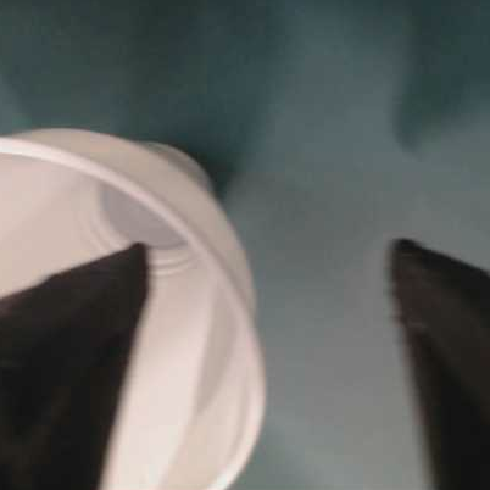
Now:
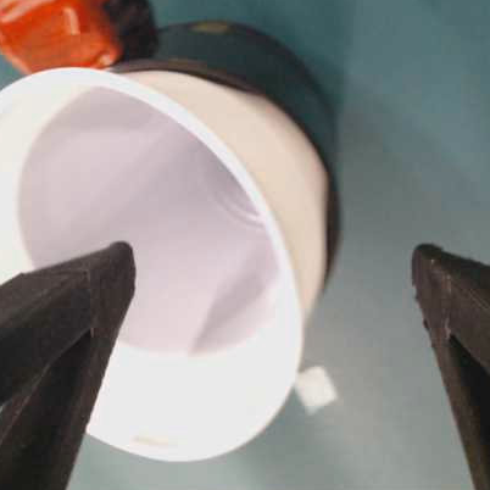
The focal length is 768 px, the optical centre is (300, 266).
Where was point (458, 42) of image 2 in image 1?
out of view
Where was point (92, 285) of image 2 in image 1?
on the gripper
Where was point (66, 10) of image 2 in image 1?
out of view
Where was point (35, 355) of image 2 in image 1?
on the gripper
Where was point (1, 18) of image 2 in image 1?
out of view
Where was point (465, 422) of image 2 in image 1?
on the gripper
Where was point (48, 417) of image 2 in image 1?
on the gripper
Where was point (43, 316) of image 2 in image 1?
on the gripper
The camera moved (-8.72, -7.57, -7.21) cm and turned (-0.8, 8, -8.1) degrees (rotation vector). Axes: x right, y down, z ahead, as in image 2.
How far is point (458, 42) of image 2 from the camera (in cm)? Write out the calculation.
Match in image 1: out of view, so can't triangulate
Depth by eye ≈ 21.1 cm
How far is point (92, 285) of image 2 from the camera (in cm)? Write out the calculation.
Match in image 1: it moves with the camera, so can't triangulate
Depth by eye ≈ 10.3 cm
